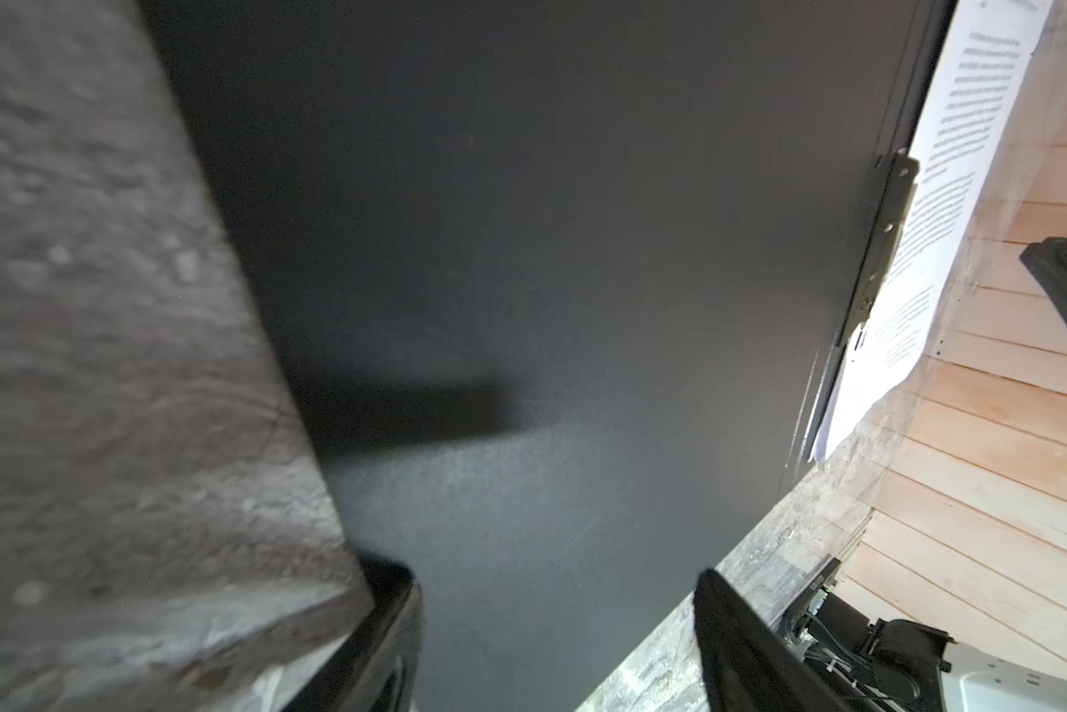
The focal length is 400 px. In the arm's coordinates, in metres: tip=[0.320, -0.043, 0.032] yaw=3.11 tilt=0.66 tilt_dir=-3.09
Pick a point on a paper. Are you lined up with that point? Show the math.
Paper: at (993, 31)
Where the gripper would land if lowered straight down: (505, 536)
Gap right in the image ≈ 0.302 m
Gap up in the image ≈ 0.151 m
Image right, in the arm's axes = (cos(yaw), sin(yaw)) = (cos(3.11), sin(3.11)) = (-1.000, 0.032)
Image up, in the arm's axes = (-sin(yaw), cos(yaw)) = (-0.032, -1.000)
Move = gap right × image right + gap up × image up = 0.302 × (-1.000, 0.032) + 0.151 × (-0.032, -1.000) = (-0.307, -0.141) m
Target = tip + move = (0.320, -0.043) + (-0.307, -0.141) = (0.013, -0.184) m
Length of the move = √((-0.307)² + (-0.141)²) = 0.338 m
Lined up (within 0.02 m)? 0.338 ≥ 0.02, so no
